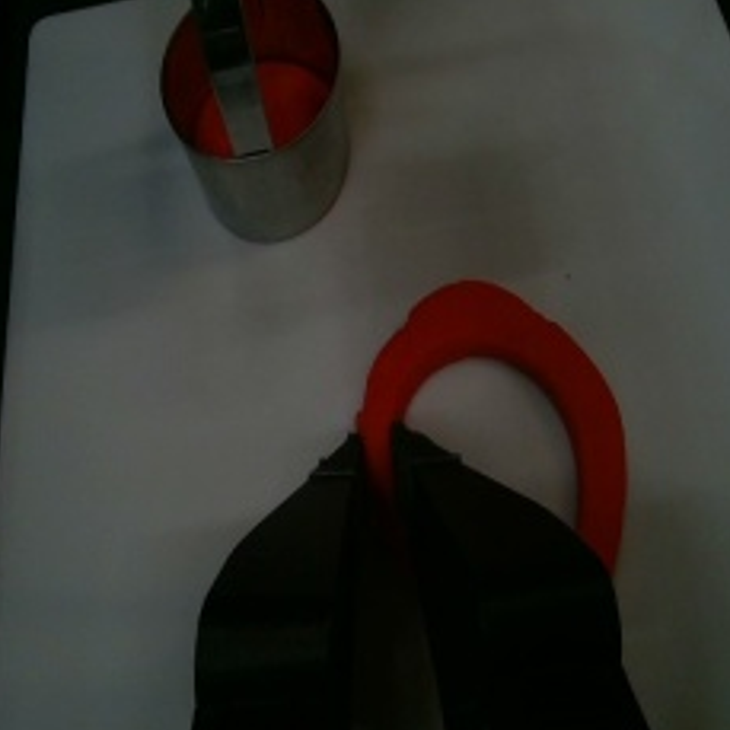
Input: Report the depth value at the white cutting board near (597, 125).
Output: 181mm
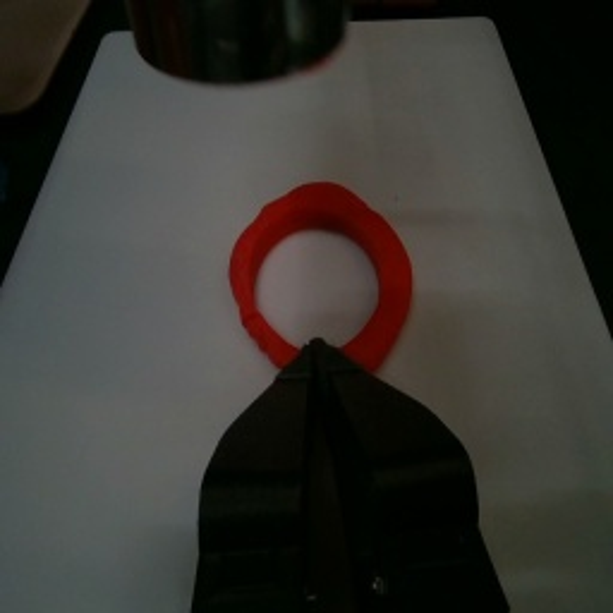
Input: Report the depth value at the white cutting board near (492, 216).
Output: 174mm
